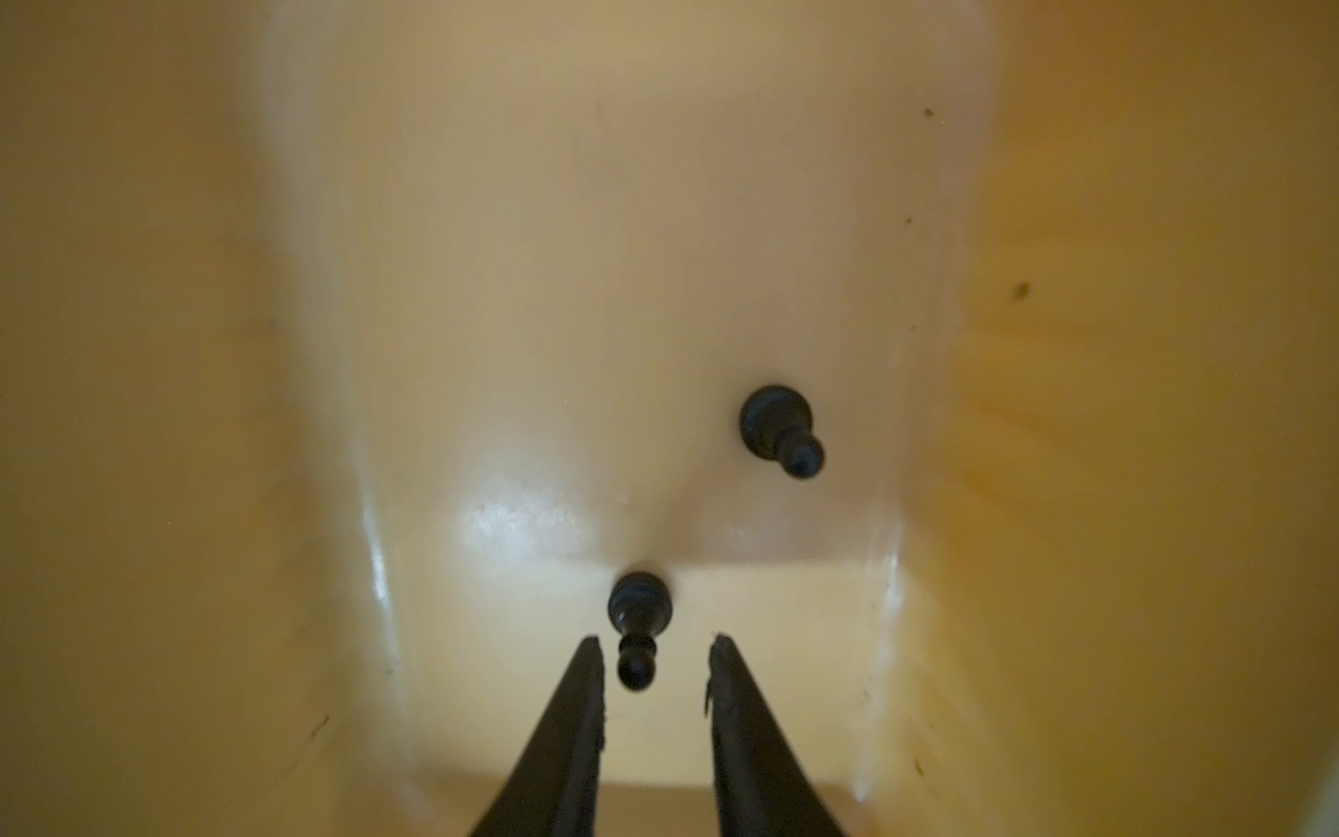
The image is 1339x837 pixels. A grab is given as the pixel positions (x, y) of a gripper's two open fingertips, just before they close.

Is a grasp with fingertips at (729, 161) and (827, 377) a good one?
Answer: No

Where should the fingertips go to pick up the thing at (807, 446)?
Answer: [[743, 359], [812, 495]]

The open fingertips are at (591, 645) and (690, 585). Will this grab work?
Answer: Yes

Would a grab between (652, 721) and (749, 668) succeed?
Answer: No

